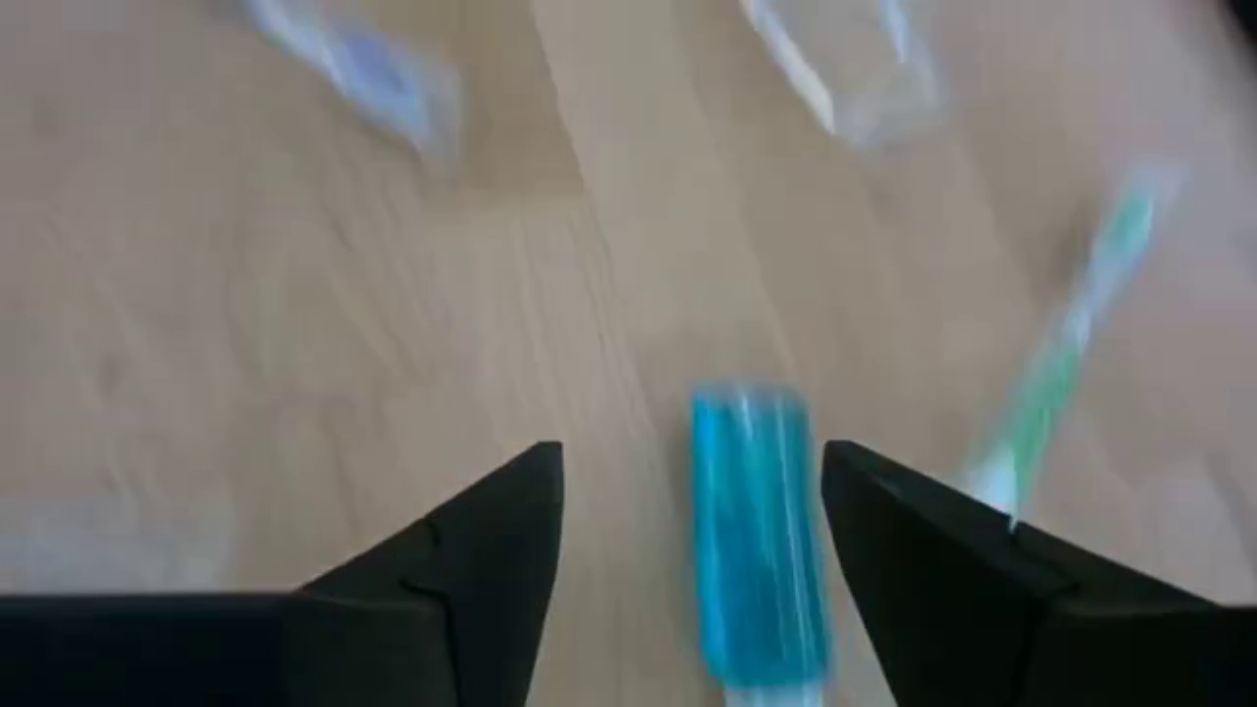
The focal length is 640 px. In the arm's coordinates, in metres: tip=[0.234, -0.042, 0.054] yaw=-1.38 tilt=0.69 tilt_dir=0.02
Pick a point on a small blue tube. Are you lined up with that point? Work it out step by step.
Small blue tube: at (757, 531)
Where the gripper would land if lowered straight down: (637, 499)
Error right in the image ≈ 0.028 m
Error up in the image ≈ -0.008 m
Image right, in the arm's axes = (cos(yaw), sin(yaw)) = (cos(-1.38), sin(-1.38)) = (0.190, -0.982)
Image up, in the arm's axes = (-sin(yaw), cos(yaw)) = (0.982, 0.190)
Move = error right × image right + error up × image up = 0.028 × (0.190, -0.982) + (-0.008) × (0.982, 0.190) = (-0.003, -0.029) m
New position = tip + move = (0.234, -0.042) + (-0.003, -0.029) = (0.231, -0.071) m
Length of the move = √((-0.003)² + (-0.029)²) = 0.029 m
Lined up (within 0.02 m)? 0.029 ≥ 0.02, so no
